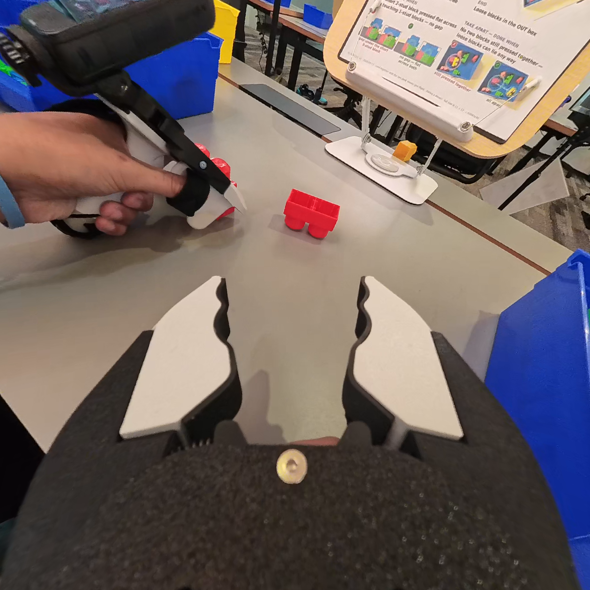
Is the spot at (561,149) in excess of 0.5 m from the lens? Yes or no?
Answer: Yes
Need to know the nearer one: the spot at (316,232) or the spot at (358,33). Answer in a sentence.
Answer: The spot at (316,232) is closer to the camera.
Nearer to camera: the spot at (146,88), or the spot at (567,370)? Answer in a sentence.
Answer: The spot at (567,370) is the nearer one.
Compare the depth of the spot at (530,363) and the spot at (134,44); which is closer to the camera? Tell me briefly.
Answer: Closer: the spot at (134,44)
